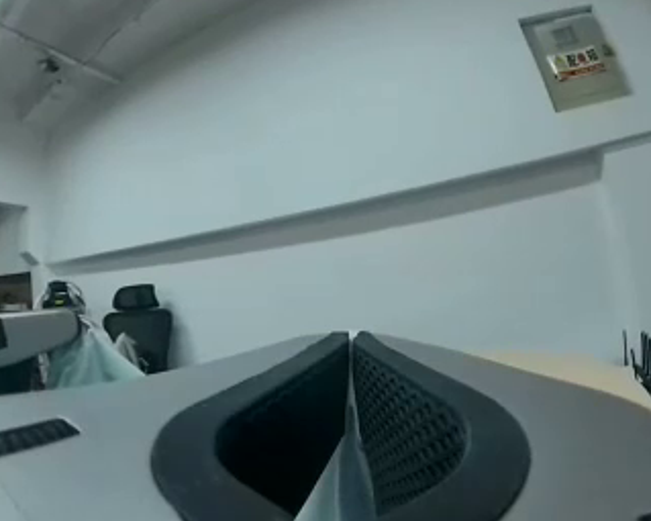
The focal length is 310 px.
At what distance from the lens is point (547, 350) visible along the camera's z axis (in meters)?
1.297

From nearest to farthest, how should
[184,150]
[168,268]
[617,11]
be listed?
[617,11], [184,150], [168,268]

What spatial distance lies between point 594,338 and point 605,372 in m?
0.784

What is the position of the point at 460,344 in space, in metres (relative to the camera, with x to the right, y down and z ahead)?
(0.647, 0.435, 1.464)

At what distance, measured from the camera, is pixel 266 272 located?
1875 mm

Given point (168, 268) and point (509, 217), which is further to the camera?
point (168, 268)

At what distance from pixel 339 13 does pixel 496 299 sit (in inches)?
71.50

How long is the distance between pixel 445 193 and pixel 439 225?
0.168 metres

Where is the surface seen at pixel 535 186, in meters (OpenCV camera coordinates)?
(1.016, -0.312, 1.261)

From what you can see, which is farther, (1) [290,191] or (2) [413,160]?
(1) [290,191]

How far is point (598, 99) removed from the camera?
3.190ft

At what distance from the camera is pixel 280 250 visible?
6.005 feet

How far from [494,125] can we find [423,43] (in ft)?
1.921

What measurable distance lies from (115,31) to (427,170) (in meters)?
2.446

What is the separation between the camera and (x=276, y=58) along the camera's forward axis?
5.277 feet

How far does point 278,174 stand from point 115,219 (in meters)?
1.563

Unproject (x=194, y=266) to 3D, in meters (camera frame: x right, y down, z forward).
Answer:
(-0.894, 0.065, 2.107)

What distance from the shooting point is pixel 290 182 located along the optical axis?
1.605 metres

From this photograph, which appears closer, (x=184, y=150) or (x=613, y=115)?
(x=613, y=115)

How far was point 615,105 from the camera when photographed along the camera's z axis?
0.934m

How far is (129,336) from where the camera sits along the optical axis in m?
1.983

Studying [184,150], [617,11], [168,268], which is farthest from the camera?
[168,268]

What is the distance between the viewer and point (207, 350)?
2101 millimetres
